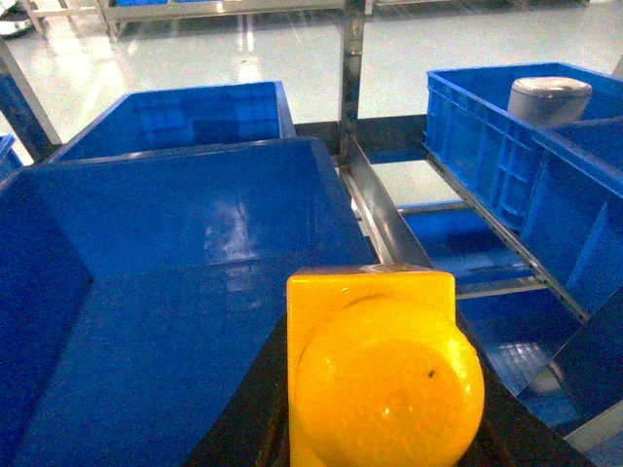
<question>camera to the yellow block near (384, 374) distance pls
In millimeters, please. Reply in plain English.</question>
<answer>Seen from the camera, the yellow block near (384, 374) lies at a depth of 59 millimeters.</answer>
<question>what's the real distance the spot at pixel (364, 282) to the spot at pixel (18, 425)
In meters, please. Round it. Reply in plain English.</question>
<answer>The distance from the spot at pixel (364, 282) to the spot at pixel (18, 425) is 0.45 meters.</answer>
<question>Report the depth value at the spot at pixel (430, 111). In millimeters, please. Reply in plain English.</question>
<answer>The range from the camera to the spot at pixel (430, 111) is 880 millimeters.</answer>
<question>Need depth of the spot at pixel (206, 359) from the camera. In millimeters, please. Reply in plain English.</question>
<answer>Seen from the camera, the spot at pixel (206, 359) lies at a depth of 432 millimeters.</answer>
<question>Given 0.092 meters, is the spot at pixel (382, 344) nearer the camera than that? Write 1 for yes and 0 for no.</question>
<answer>1</answer>
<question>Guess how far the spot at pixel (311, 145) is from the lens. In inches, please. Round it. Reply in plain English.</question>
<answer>From where the picture was taken, the spot at pixel (311, 145) is about 18 inches away.</answer>
